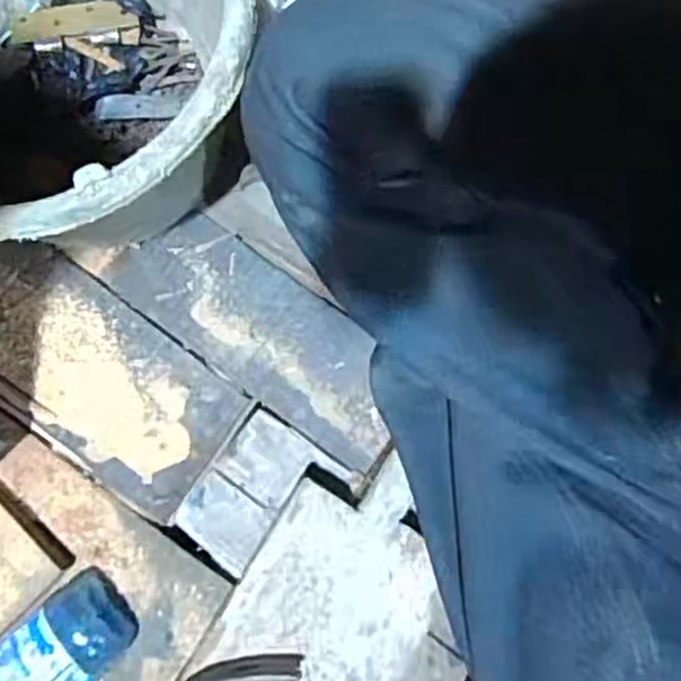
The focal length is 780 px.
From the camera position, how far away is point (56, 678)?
0.508 meters

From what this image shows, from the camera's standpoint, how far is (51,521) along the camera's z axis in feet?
1.861

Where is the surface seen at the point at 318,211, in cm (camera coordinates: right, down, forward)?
(-1.4, -7.4, 42.9)

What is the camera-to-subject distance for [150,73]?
0.591 m

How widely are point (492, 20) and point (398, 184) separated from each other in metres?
0.104

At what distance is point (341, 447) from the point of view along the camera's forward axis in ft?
1.964

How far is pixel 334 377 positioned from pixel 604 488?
0.211 metres

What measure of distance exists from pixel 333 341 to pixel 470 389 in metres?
0.150

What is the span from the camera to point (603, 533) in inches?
18.31

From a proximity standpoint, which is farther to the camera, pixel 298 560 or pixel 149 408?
pixel 149 408

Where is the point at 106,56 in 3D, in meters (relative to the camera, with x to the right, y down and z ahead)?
(-0.186, -0.224, 0.570)

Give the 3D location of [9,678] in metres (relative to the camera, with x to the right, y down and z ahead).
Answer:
(-0.208, 0.204, 0.506)

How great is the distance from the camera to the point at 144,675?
1.870 ft

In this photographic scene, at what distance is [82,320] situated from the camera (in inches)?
23.62

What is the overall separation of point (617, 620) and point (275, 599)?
0.662ft

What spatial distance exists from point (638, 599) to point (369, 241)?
0.231 m

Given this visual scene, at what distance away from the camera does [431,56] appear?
1.293 ft

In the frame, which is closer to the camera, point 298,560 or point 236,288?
point 298,560

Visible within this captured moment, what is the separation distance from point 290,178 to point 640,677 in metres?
0.302

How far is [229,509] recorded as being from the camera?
1.919 ft
